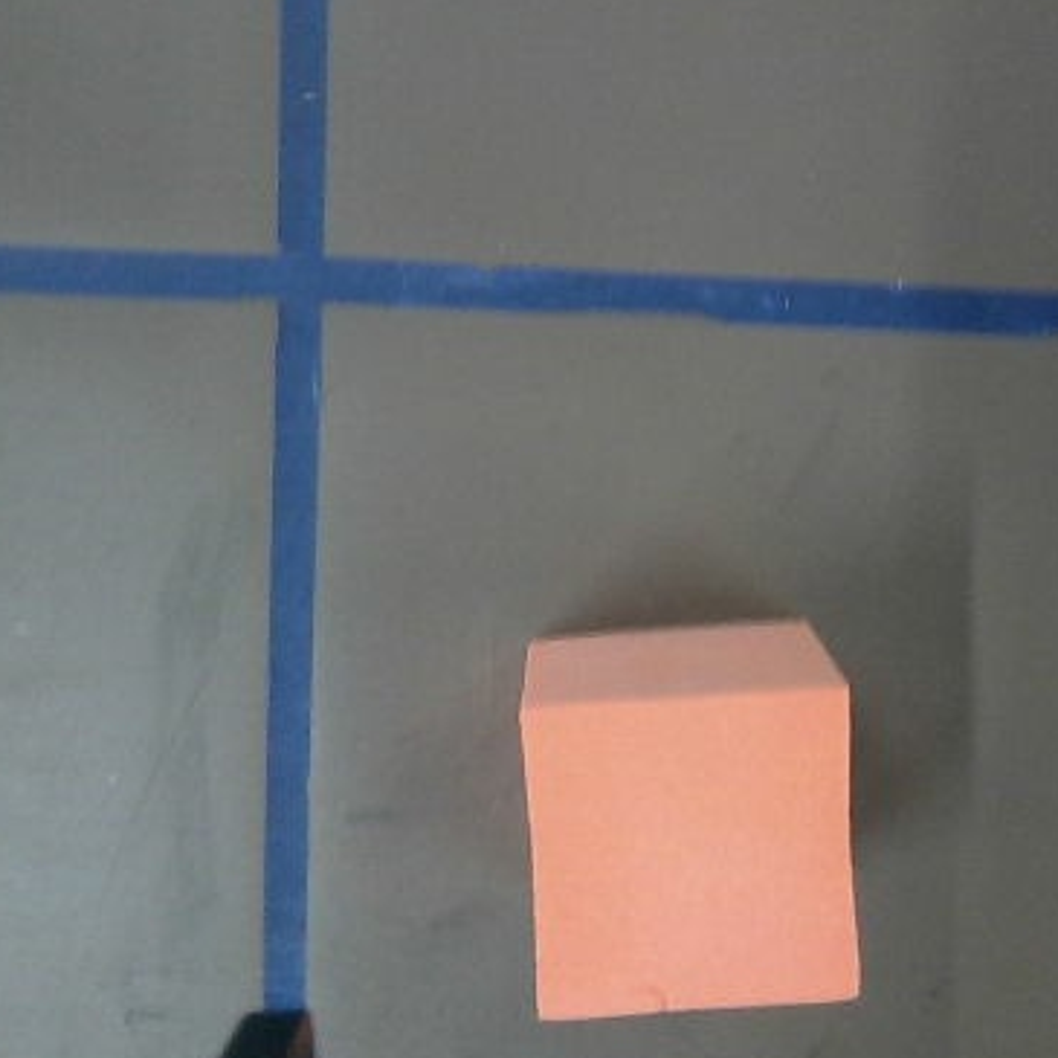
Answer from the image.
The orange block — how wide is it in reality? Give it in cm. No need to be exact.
6 cm
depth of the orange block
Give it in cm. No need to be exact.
24 cm
